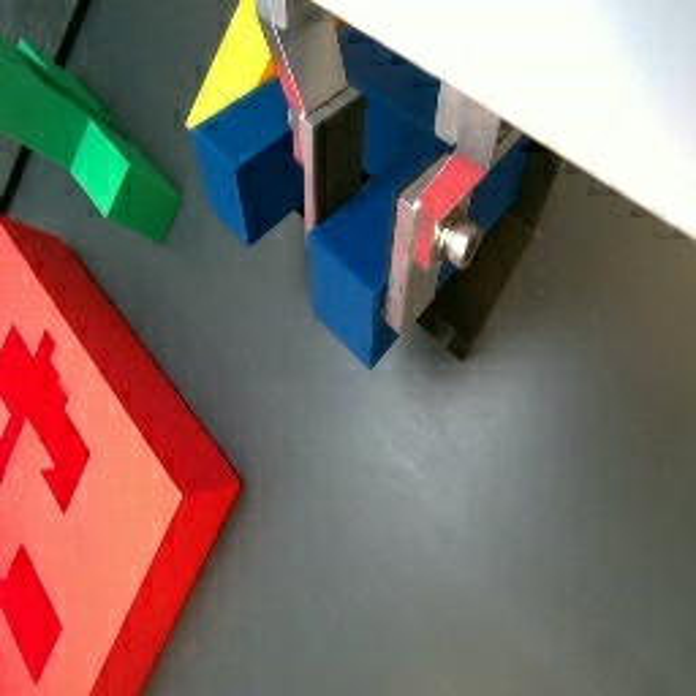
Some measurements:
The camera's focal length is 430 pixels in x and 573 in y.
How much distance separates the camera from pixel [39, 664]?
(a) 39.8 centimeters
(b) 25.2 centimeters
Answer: b
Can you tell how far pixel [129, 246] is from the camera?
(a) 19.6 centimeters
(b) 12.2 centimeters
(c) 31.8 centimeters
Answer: c
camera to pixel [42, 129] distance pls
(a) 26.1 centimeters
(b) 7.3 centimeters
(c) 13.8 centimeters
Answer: a
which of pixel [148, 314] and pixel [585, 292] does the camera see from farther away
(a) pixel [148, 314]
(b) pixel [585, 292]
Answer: a
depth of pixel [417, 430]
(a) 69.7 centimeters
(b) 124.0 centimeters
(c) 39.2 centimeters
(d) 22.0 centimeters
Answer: d
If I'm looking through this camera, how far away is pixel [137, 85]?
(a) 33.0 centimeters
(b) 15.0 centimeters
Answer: a
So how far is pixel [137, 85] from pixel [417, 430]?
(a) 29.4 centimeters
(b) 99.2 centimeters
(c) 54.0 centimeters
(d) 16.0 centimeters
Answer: a
